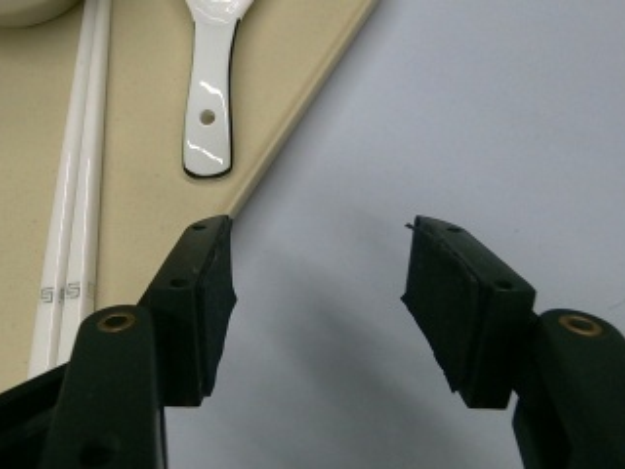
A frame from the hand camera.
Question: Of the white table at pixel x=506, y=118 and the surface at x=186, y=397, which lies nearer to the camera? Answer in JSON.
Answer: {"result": "surface at x=186, y=397"}

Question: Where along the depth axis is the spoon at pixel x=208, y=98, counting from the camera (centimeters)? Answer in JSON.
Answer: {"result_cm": 19.1}

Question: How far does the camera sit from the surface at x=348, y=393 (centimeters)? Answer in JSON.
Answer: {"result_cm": 16.0}

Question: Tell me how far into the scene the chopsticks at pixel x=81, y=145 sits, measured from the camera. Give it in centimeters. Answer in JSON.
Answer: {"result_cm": 18.8}

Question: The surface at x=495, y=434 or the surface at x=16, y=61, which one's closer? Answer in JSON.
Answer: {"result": "surface at x=495, y=434"}

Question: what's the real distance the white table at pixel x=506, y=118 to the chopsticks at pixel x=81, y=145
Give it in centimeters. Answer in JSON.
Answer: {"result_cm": 19.7}

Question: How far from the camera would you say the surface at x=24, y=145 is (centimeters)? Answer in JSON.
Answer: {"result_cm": 19.0}

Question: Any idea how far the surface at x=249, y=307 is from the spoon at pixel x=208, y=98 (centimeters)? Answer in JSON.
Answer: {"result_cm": 9.7}

